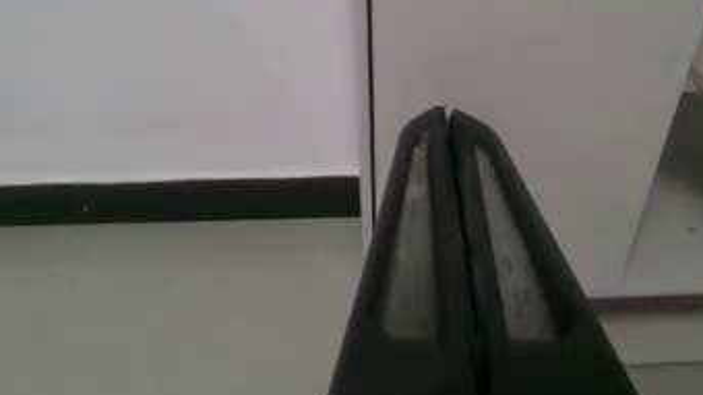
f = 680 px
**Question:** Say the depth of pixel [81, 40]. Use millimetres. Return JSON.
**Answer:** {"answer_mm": 768}

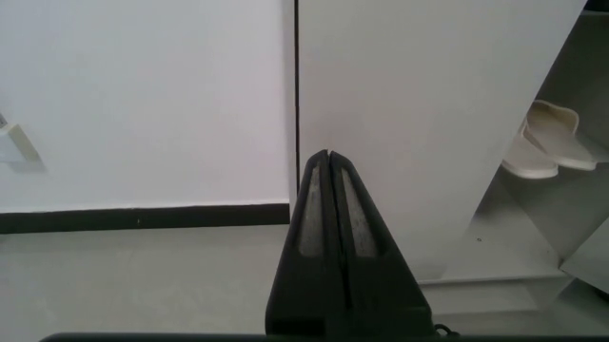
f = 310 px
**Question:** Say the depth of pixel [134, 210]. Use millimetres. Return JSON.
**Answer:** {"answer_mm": 732}

